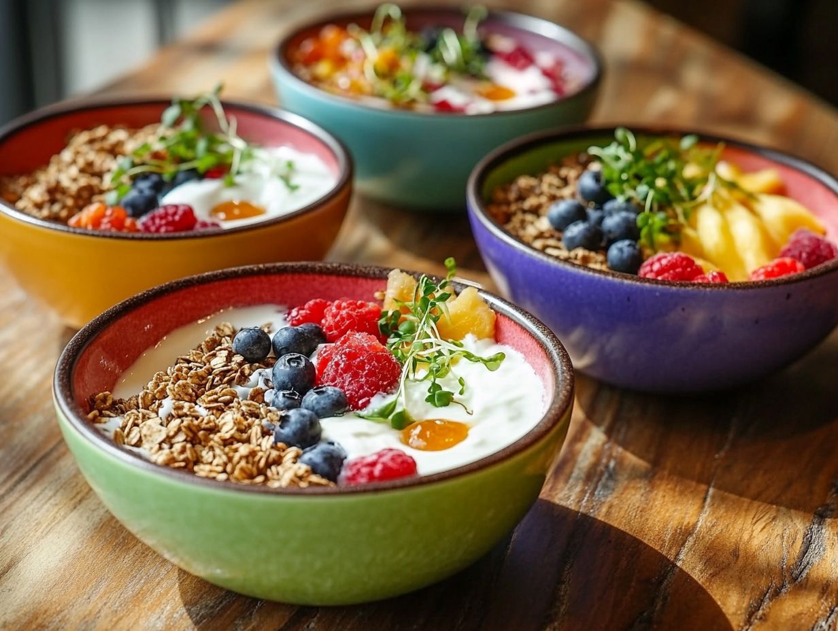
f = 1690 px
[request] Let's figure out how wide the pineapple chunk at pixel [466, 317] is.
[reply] 1.8 cm.
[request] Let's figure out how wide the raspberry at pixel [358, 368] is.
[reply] 2.2 cm.
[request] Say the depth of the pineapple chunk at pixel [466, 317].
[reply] 52.4 cm.
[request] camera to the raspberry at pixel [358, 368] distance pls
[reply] 50.2 cm.
